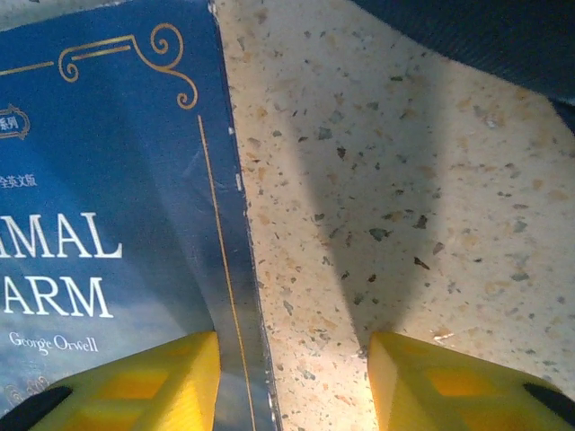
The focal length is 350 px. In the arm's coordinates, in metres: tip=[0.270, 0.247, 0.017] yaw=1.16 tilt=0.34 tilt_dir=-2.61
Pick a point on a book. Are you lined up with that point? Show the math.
Book: at (127, 259)
Where the gripper would land: (299, 337)
Error right in the image ≈ -0.046 m
Error up in the image ≈ 0.023 m
Image right, in the arm's axes = (cos(yaw), sin(yaw)) = (cos(1.16), sin(1.16)) = (0.399, 0.917)
Image up, in the arm's axes = (-sin(yaw), cos(yaw)) = (-0.917, 0.399)
Move = error right * image right + error up * image up = -0.046 * (0.399, 0.917) + 0.023 * (-0.917, 0.399) = (-0.039, -0.033) m
Target = tip + move = (0.270, 0.247) + (-0.039, -0.033) = (0.231, 0.214) m
Length of the move = sqrt((-0.039)^2 + (-0.033)^2) = 0.051 m
Lined up (within 0.02 m)? 0.051 >= 0.02, so no
